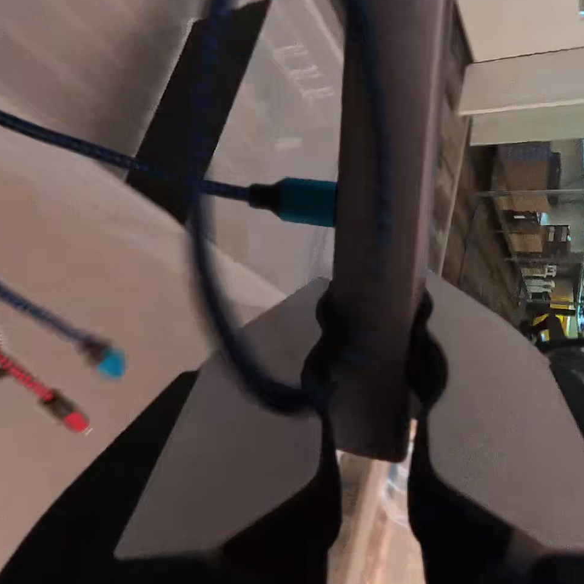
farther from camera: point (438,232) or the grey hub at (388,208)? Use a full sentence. Given point (438,232) and the grey hub at (388,208), the farther one from the lens is point (438,232).
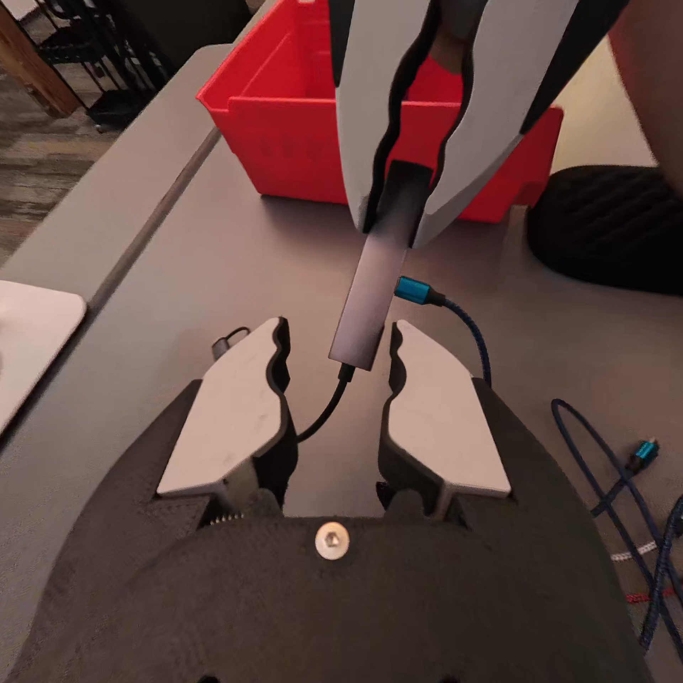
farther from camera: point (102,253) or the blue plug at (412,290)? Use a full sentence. Given point (102,253) and the blue plug at (412,290), the farther one from the lens is point (102,253).
